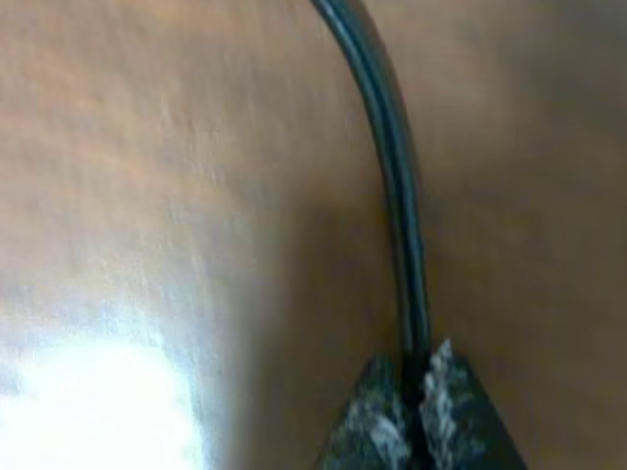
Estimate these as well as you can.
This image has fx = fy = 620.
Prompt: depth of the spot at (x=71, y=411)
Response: Around 10.5 cm

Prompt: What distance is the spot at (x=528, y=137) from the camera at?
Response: Around 9.8 cm

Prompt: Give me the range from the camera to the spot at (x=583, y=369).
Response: Around 10.0 cm

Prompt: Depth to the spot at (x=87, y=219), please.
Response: Around 10.3 cm

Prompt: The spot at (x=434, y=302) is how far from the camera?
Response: Around 10.0 cm

